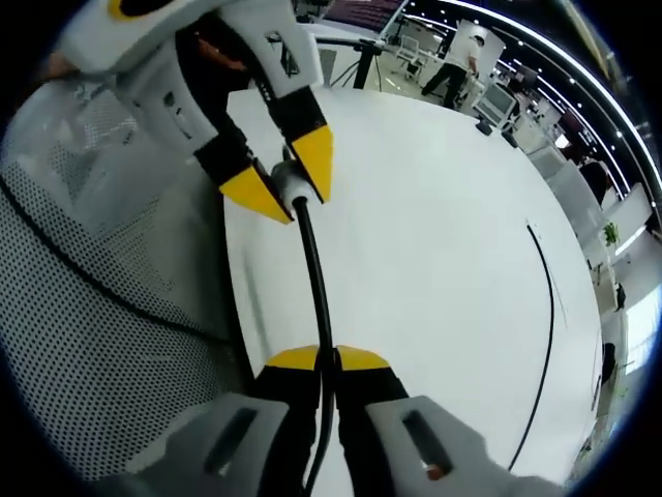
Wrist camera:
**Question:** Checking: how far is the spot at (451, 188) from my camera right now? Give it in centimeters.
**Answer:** 31.0

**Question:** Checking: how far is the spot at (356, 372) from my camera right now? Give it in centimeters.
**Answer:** 8.0

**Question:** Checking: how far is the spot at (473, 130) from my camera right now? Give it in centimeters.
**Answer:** 51.2

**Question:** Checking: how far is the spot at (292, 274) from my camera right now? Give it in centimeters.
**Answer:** 19.4

